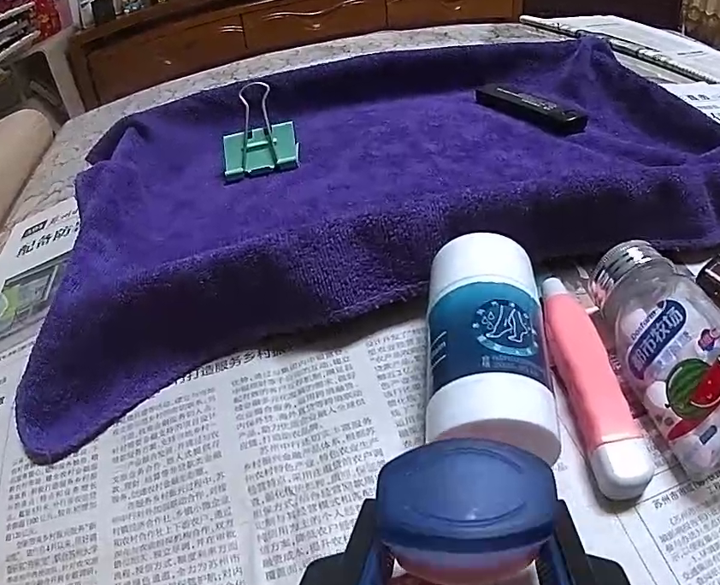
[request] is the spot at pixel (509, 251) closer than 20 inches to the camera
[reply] Yes.
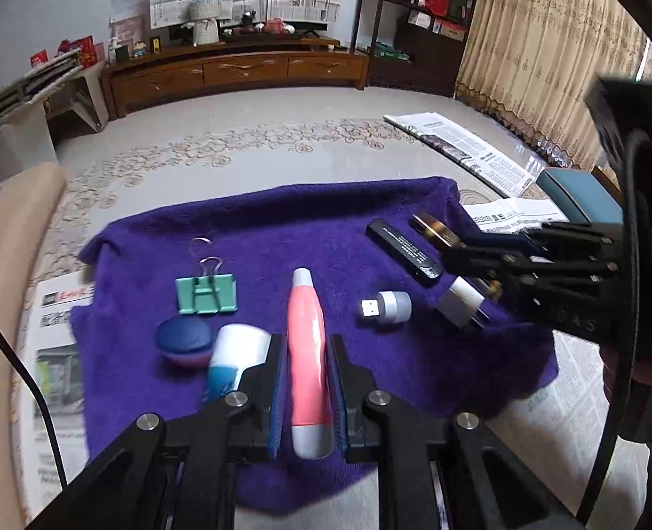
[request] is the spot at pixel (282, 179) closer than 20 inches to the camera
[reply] Yes.
